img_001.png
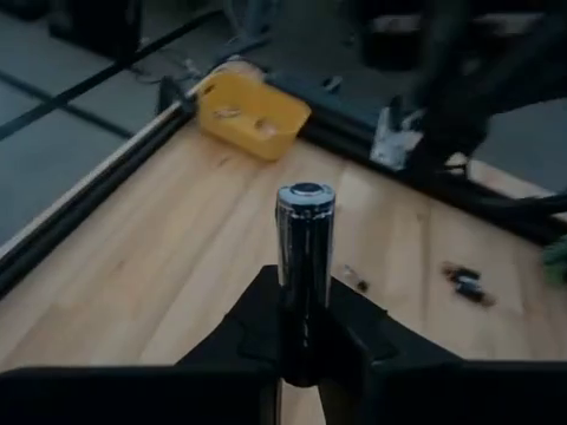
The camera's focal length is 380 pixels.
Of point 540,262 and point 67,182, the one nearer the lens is point 540,262.
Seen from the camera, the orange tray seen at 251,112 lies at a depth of 24.2 inches.
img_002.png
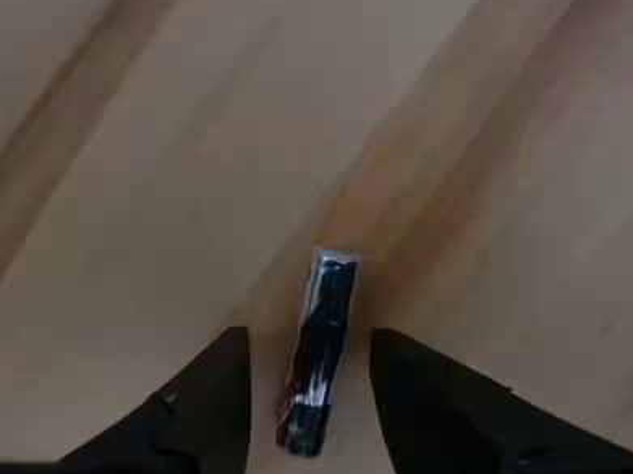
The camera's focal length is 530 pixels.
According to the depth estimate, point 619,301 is 4.6 inches from the camera.
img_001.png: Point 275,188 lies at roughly 20.7 inches from the camera.
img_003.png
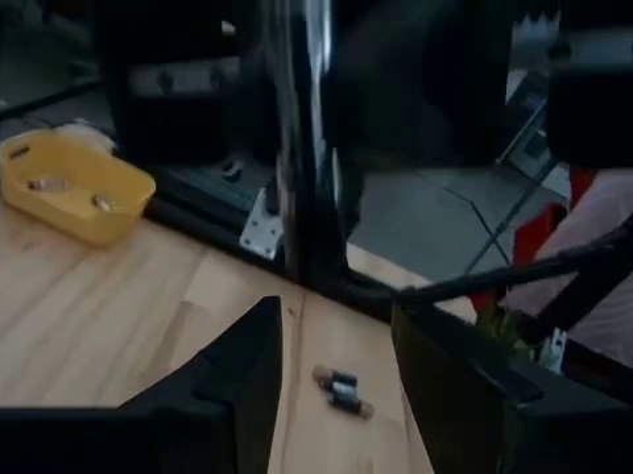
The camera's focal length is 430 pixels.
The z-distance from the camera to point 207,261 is 21.2 inches.
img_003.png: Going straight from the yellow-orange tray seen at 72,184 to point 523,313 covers 24.6 inches.
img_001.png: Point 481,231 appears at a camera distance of 23.6 inches.
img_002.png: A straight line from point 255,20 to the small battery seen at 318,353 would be 2.6 inches long.
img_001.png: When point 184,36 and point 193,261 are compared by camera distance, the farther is point 184,36.
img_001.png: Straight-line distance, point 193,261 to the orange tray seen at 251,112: 11.9 inches.
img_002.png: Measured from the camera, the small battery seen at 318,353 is 4.2 inches away.
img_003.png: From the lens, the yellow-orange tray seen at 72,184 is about 20.5 inches away.
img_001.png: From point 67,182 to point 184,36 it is 63.2 inches.
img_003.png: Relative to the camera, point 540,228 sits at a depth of 63.0 inches.
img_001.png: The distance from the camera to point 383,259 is 19.4 inches.
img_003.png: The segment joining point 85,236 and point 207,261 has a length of 5.7 inches.
